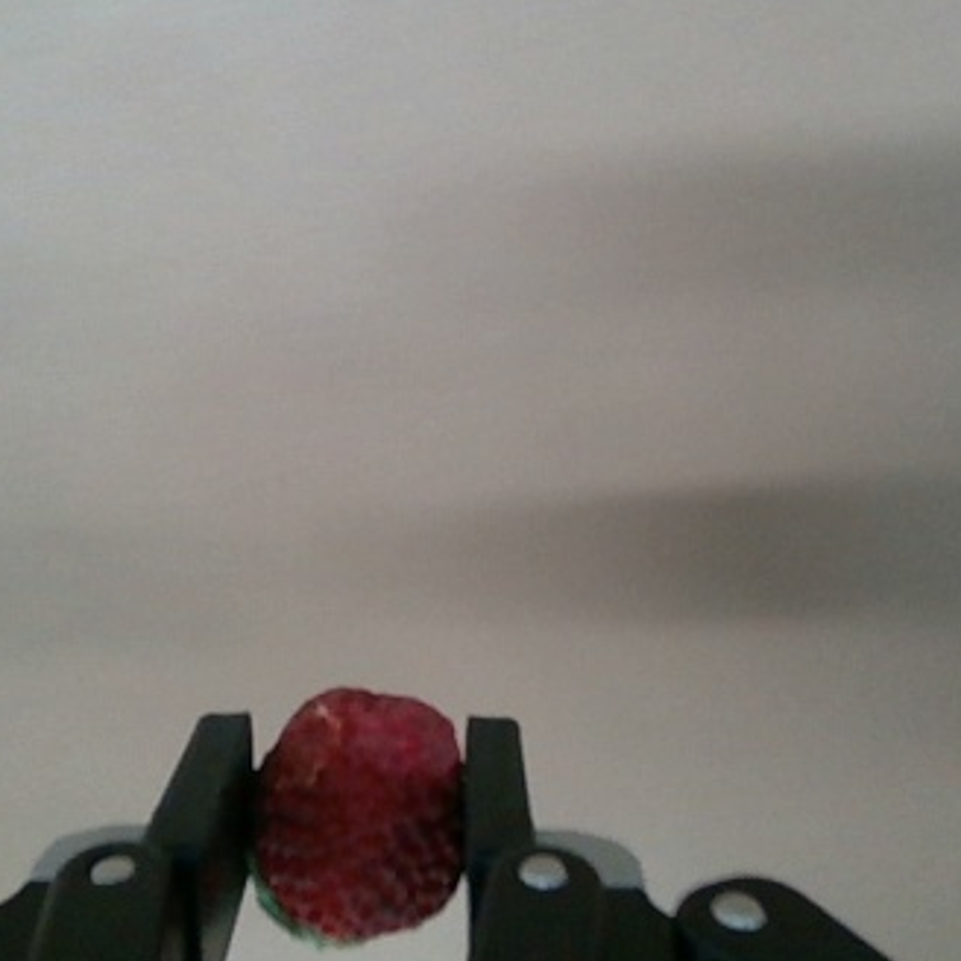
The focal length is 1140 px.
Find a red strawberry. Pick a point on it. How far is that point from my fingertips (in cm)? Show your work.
Where the fingertips would meet: pixel (363, 783), depth ≈ 16.4 cm
Red strawberry: pixel (361, 774), depth ≈ 14.7 cm
Ahead = object depth - fingertip depth = 14.7 - 16.4 = -1.7 cm
Right of the fingertips ≈ 0.1 cm
Down from the fingertips ≈ -0.7 cm
Straight-line distance = sqrt(ahead^2 + right^2 + down^2) = sqrt((-1.7)^2 + 0.1^2 + (-0.7)^2) = 1.8 cm
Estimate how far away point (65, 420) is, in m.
0.29
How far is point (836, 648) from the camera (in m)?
0.28
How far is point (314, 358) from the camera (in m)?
0.28
